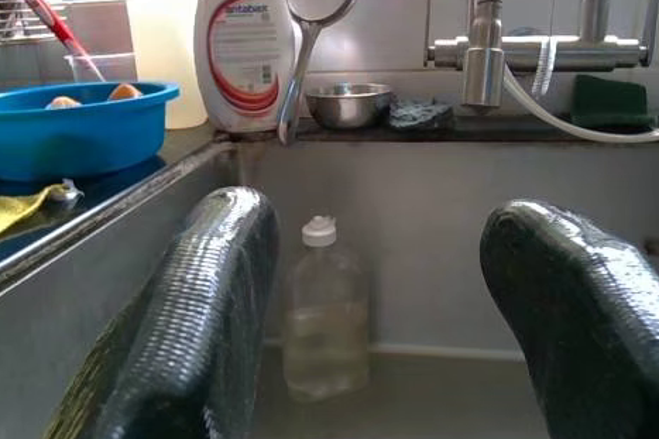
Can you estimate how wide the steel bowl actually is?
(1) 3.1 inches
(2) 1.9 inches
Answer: 1
